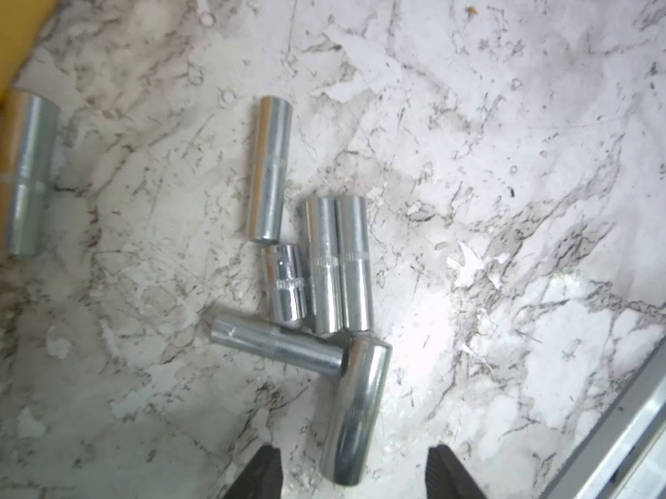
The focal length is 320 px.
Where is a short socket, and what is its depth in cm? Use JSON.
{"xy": [287, 284], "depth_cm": 10.9}
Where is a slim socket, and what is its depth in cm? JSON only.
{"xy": [269, 168], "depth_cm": 10.8}
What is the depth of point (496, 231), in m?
0.137
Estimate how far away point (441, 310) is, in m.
0.132
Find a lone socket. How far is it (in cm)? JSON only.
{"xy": [20, 171], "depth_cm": 9.3}
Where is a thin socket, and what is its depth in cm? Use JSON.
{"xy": [276, 349], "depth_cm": 11.0}
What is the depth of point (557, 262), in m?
0.145
